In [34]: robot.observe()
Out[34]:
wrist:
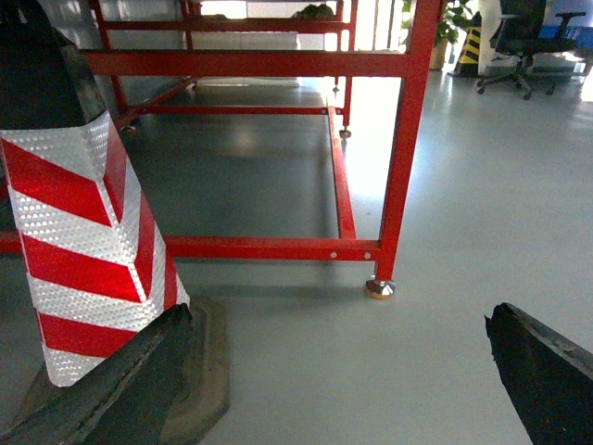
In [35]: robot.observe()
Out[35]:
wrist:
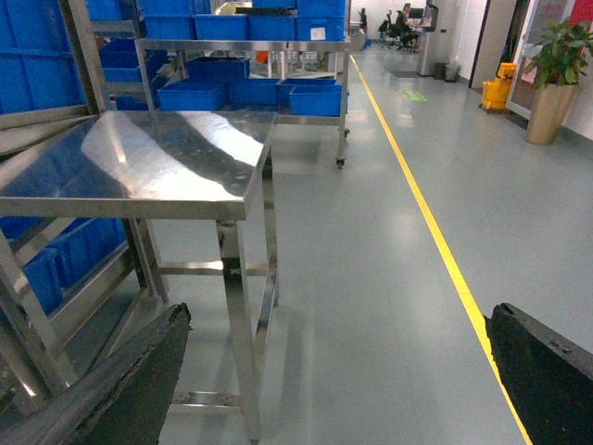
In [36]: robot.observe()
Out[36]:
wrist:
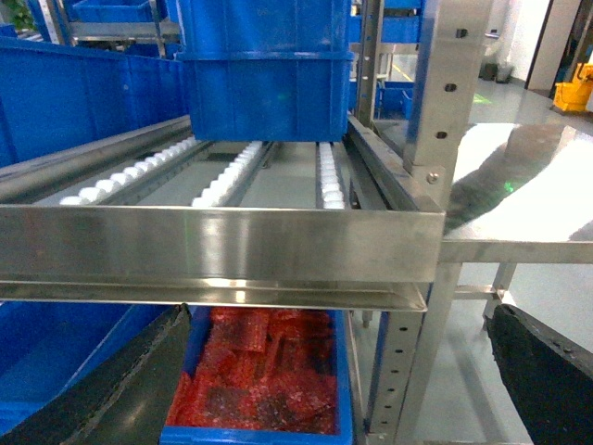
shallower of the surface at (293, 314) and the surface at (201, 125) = surface at (201, 125)
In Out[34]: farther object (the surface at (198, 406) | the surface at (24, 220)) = surface at (198, 406)
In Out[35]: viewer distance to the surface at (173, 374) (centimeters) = 9.1
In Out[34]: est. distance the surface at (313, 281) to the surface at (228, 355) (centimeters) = 31.9
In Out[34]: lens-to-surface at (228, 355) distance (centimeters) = 79.2
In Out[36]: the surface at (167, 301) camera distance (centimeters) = 34.3
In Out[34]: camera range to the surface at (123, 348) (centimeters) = 7.8
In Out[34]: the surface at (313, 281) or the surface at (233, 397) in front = surface at (233, 397)
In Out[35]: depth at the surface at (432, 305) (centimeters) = 156.1
